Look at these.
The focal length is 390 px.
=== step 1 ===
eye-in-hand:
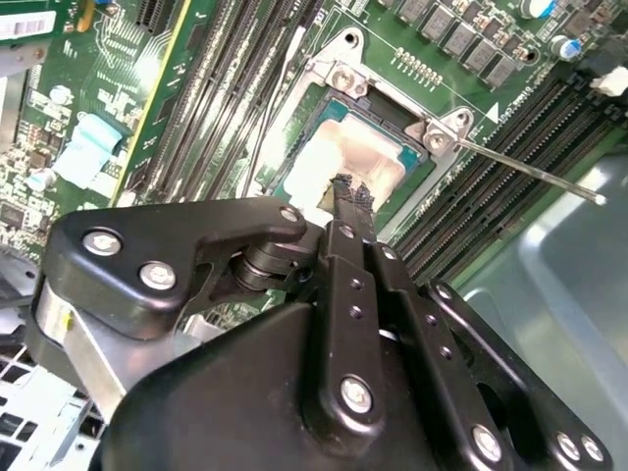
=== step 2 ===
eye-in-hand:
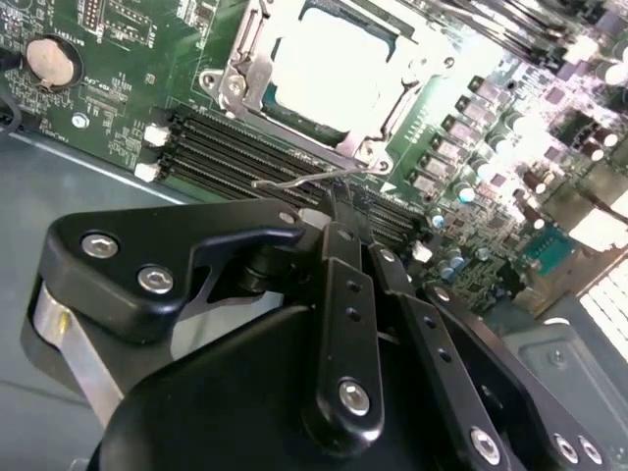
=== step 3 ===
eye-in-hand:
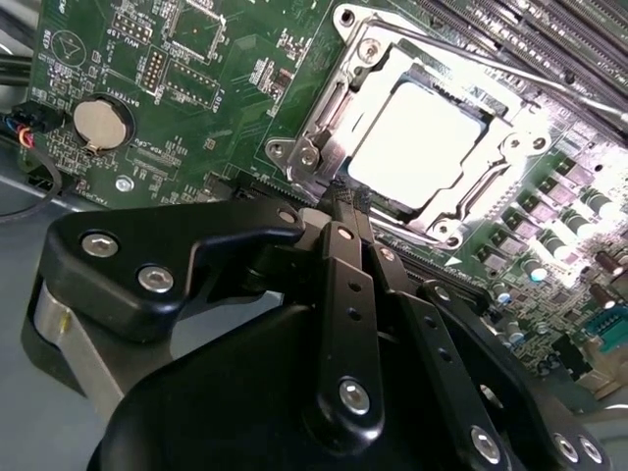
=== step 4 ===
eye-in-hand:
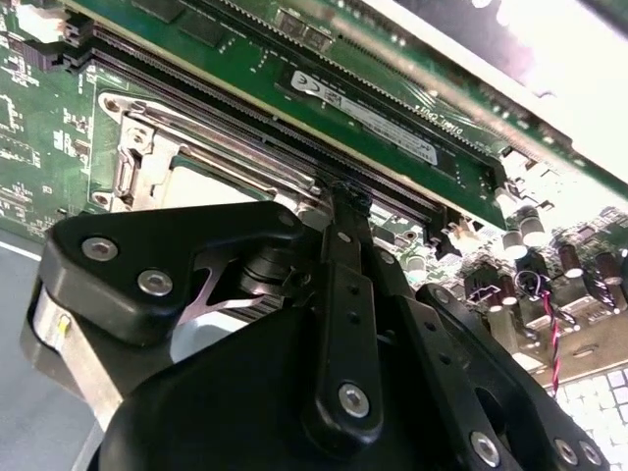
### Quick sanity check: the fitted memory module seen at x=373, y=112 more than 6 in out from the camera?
no

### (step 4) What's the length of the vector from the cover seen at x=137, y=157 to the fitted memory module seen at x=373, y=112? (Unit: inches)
3.7

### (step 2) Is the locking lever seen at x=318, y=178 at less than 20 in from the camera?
yes

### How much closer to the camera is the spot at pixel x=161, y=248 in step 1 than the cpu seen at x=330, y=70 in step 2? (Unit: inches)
3.6

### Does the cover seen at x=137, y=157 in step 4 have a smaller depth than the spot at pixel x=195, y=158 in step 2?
yes

